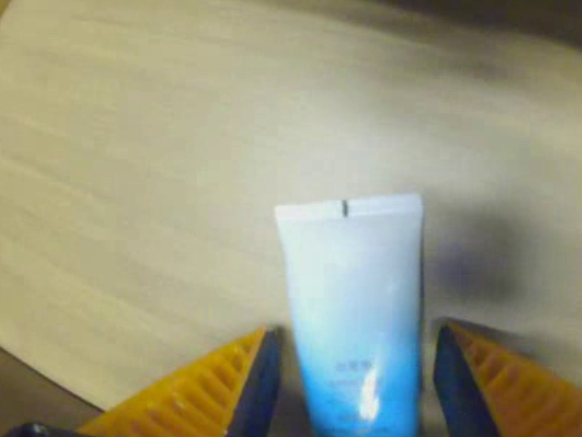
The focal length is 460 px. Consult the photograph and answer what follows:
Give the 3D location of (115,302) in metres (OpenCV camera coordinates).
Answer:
(-0.070, 0.040, 0.173)

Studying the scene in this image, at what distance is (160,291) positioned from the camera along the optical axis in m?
0.170

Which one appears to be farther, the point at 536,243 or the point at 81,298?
the point at 81,298

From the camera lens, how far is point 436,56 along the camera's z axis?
6.03 inches

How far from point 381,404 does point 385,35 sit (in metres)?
0.146

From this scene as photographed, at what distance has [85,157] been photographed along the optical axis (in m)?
0.177

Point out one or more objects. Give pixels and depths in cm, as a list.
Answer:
- plastic tube (354, 335): 12.5 cm
- open drawer (118, 120): 17.6 cm

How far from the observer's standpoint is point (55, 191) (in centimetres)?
17.9

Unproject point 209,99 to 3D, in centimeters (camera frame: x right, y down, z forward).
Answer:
(-3.2, -5.1, 16.9)

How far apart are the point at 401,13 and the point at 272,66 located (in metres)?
0.055

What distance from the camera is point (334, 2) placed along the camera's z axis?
0.161 metres

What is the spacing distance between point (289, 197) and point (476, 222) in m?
0.065

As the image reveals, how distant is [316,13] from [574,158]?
0.117 meters

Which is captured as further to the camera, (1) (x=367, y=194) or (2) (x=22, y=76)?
(2) (x=22, y=76)

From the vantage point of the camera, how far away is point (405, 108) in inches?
6.11

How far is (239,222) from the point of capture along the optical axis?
0.165 metres

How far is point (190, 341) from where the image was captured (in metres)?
0.168

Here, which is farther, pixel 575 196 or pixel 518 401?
pixel 575 196
